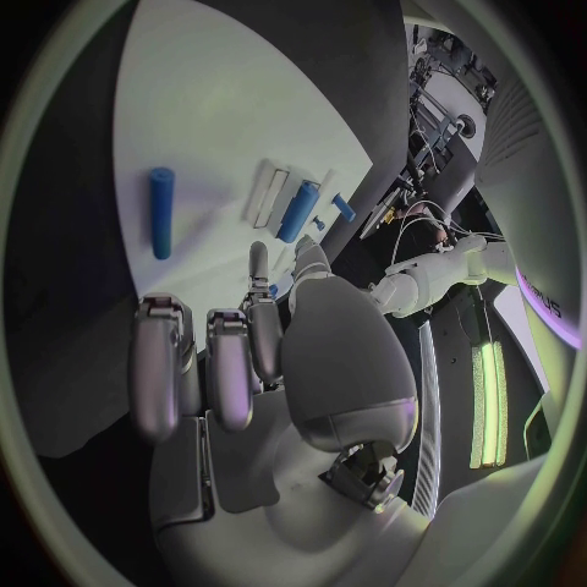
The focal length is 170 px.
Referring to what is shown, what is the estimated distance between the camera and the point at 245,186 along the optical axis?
0.419ft

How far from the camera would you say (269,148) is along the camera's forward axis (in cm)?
11.5

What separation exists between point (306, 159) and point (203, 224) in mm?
117

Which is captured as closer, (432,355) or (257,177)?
(257,177)

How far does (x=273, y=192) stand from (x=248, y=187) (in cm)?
2.3

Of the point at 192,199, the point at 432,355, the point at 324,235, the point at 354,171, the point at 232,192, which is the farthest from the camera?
the point at 432,355

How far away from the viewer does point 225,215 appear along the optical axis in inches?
5.33

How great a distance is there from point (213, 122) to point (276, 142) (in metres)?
0.058

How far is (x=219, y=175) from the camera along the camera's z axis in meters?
0.102

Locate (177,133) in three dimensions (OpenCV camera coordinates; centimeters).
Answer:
(-6.1, -7.0, 6.2)

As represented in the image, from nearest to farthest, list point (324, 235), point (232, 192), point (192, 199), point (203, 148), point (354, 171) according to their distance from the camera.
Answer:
point (203, 148) < point (192, 199) < point (232, 192) < point (354, 171) < point (324, 235)

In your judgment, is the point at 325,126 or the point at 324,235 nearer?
the point at 325,126

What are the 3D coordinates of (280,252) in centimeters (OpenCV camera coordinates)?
(-1.4, -5.6, 28.0)

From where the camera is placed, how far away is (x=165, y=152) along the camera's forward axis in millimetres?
63

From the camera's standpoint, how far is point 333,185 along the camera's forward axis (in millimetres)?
224

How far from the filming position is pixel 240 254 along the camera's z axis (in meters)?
0.197

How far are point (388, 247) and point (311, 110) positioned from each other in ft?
8.976

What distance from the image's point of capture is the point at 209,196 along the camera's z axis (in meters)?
0.109

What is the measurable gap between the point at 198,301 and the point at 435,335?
351.2 centimetres

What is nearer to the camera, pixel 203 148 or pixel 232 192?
pixel 203 148

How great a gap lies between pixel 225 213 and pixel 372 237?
269.6 cm

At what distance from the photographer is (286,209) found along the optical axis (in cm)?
16.7

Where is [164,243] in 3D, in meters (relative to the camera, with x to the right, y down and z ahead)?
(-0.081, -0.025, 0.087)
